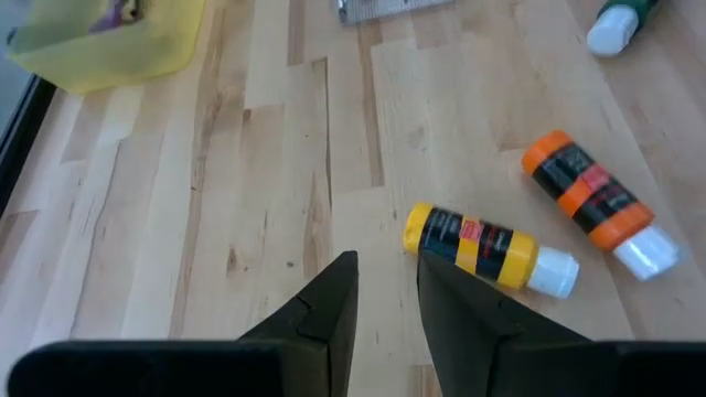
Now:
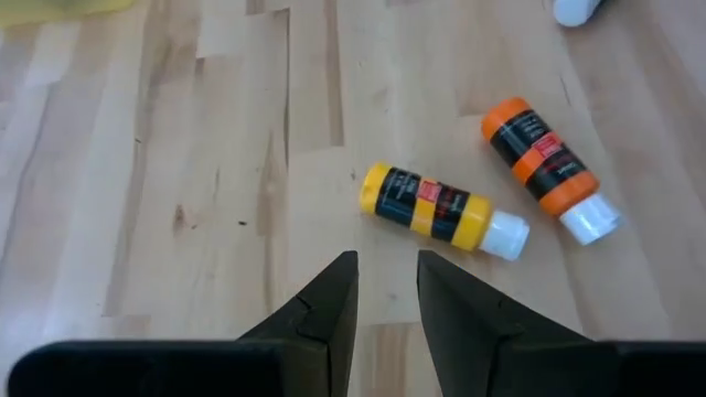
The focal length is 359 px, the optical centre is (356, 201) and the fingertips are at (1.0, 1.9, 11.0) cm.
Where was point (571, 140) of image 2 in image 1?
[619, 172]
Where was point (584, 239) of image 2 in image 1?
[641, 275]
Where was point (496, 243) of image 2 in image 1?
[544, 280]
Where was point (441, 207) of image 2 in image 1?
[485, 246]
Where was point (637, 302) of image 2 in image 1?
out of view
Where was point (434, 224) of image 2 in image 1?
[478, 262]
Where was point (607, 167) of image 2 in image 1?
[660, 198]
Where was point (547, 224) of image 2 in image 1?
[599, 260]
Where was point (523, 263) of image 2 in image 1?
[575, 300]
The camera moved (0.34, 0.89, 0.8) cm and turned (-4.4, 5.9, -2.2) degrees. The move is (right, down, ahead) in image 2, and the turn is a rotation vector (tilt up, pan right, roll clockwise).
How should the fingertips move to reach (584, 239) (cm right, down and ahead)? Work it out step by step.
Same point in image 1: (641, 275)
Lens distortion: small
With the camera's turn undone = (641, 275) rotated by (4.4, -5.9, 2.2) degrees = (580, 252)
Disparity in y = 252 - 239 = 13 px
Pixels from centre = 252 - 201 = 51 px
Depth = (focal length · move down - pixels from centre · move ahead) / disparity = (359 · 0.89 - 51 · 0.8) / 13 = (319.51 - 40.8) / 13 = 278.71 / 13 = 21.4 cm
Right of the camera = (x - centre x) · depth / focal length = (584 - 356) · 21.4 / 359 = 13.6 cm
Down from the camera = (y - centre y) · depth / focal length = (239 - 201) · 21.4 / 359 = 2.3 cm
Offset = (right, down, depth) - fingertips = (13.6, 2.3, 21.4) - (1.0, 1.9, 11.0) = (12.6, 0.4, 10.4) cm
If I closed now, would that point be between the fingertips? no
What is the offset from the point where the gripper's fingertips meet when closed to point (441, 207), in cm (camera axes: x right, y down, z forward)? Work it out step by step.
Same point in image 1: (485, 246)
Lens distortion: small
With the camera's turn undone = (485, 246) rotated by (4.4, -5.9, 2.2) degrees = (443, 221)
Disparity in y = 221 - 207 = 14 px
Pixels from centre = 221 - 201 = 20 px
Depth = (focal length · move down - pixels from centre · move ahead) / disparity = (359 · 0.89 - 20 · 0.8) / 14 = (319.51 - 16) / 14 = 303.51 / 14 = 21.7 cm
Right of the camera = (x - centre x) · depth / focal length = (441 - 356) · 21.7 / 359 = 5.1 cm
Down from the camera = (y - centre y) · depth / focal length = (207 - 201) · 21.7 / 359 = 0.4 cm
Offset = (right, down, depth) - fingertips = (5.1, 0.4, 21.7) - (1.0, 1.9, 11.0) = (4.1, -1.5, 10.7) cm
If I closed now, would that point be between the fingertips? no
